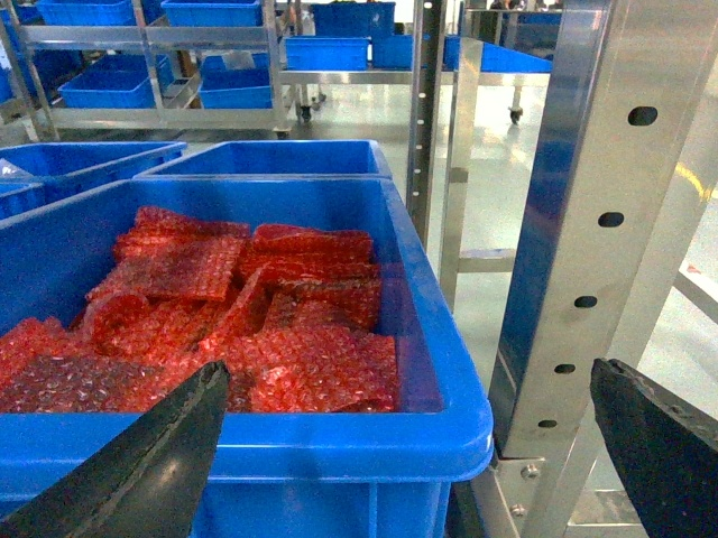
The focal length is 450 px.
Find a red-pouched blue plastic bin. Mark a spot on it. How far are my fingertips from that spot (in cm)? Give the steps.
Where the fingertips would meet: at (406, 380), depth ≈ 10.1 cm
Red-pouched blue plastic bin: at (307, 159), depth ≈ 102.1 cm
Ahead = object depth - fingertip depth = 102.1 - 10.1 = 92.0 cm
Right of the fingertips ≈ -14.1 cm
Down from the fingertips ≈ -29.0 cm
Total distance = sqrt(ahead^2 + right^2 + down^2) = sqrt(92.0^2 + (-14.1)^2 + (-29.0)^2) = 97.5 cm
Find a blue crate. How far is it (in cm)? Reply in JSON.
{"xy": [65, 161], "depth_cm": 100.8}
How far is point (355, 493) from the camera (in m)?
0.160
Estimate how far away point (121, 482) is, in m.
0.065
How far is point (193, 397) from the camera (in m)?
0.084
